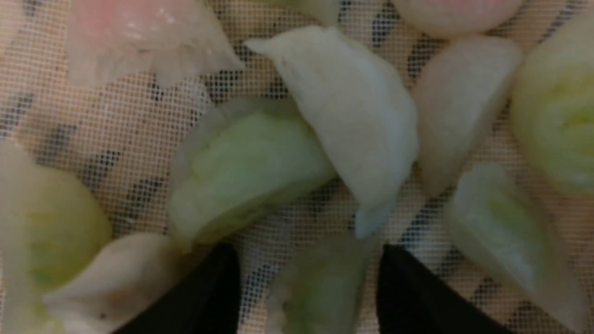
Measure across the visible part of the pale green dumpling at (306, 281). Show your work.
Actual span: about 2.3 cm
Opposite edges: (276, 275), (361, 292)
Span in pixels = sqrt((361 - 276)^2 + (292 - 275)^2) = 87 px
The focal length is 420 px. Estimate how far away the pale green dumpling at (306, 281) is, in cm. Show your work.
Distance from the camera = focal length * actual span / span in pixels = 420 * 2.3 / 87 = 11.1 cm
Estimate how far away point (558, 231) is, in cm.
11.6
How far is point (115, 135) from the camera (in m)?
0.114
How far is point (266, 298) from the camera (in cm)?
11.5
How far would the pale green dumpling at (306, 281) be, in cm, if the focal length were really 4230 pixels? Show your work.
Distance from the camera = focal length * actual span / span in pixels = 4230 * 2.3 / 87 = 111.8 cm
